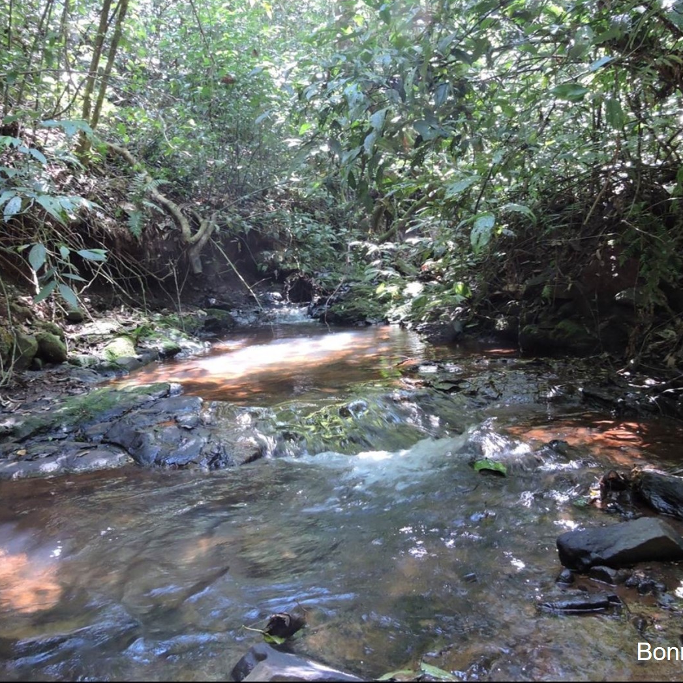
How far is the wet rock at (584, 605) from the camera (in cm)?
209.3
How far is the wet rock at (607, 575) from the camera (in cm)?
225.4
